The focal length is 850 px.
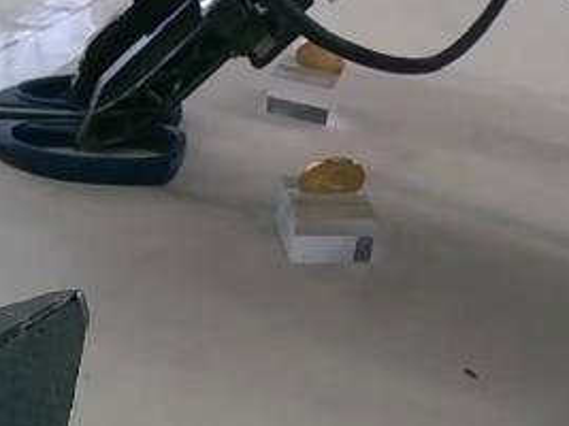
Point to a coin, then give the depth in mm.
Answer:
[331, 175], 288 mm

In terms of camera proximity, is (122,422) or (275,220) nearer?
(122,422)

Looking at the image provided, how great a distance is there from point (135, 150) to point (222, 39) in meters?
0.055

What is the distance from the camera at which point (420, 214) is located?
32.2 centimetres

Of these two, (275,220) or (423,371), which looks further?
(275,220)

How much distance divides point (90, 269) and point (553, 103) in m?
0.267

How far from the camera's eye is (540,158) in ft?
1.234

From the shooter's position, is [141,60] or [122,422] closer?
[122,422]

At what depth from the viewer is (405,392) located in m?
0.234

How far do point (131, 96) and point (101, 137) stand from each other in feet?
0.069

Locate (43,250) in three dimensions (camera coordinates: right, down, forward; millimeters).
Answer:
(-76, 12, 271)

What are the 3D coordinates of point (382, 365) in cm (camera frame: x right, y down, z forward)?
(2.9, 4.4, 24.3)

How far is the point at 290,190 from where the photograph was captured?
0.291 meters

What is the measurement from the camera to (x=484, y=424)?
0.741ft

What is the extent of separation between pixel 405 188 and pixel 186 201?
0.089 meters

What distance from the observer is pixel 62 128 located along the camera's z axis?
331 mm

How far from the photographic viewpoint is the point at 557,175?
36.4cm

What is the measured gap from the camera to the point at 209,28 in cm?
29.8
